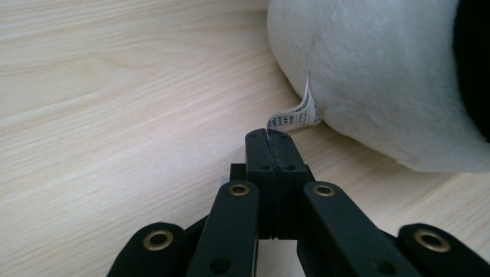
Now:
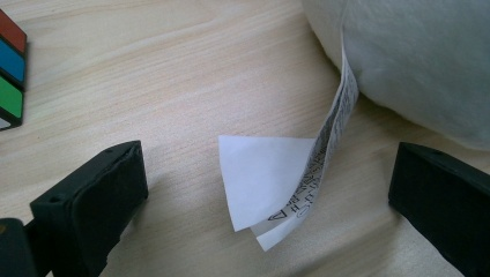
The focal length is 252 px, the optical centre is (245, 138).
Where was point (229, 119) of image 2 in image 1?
[99, 208]
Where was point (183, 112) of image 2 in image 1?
[46, 203]
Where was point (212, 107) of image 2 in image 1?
[81, 195]
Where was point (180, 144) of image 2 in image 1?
[36, 245]
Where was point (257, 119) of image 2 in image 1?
[130, 206]
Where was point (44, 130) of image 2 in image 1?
out of view
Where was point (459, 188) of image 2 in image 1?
on the gripper
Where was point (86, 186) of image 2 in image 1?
on the gripper
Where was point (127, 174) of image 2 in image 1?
on the gripper
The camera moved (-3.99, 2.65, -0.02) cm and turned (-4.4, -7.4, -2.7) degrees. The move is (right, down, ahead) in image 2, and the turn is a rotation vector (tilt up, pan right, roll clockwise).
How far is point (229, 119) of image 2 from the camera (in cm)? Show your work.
Match in image 1: (99, 208)
Lens distortion: small
Without the rotation = (99, 208) rotated by (4.4, 7.4, 2.7) degrees = (139, 178)
Parallax in x = 139 - 229 = -90 px
Pixels from centre = 139 - 245 = -106 px
Depth = (focal length * move right - pixels from centre * move ahead) / parallax = (252 * (-3.99) - (-106) * (-0.02)) / (-90) = (-1005.48 - 2.12) / (-90) = -1007.6 / (-90) = 11.2 cm
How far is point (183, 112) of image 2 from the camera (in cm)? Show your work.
Match in image 1: (46, 203)
Lens distortion: small
Without the rotation = (46, 203) rotated by (4.4, 7.4, 2.7) degrees = (94, 170)
Parallax in x = 94 - 183 = -89 px
Pixels from centre = 94 - 245 = -151 px
Depth = (focal length * move right - pixels from centre * move ahead) / parallax = (252 * (-3.99) - (-151) * (-0.02)) / (-89) = (-1005.48 - 3.02) / (-89) = -1008.5 / (-89) = 11.3 cm
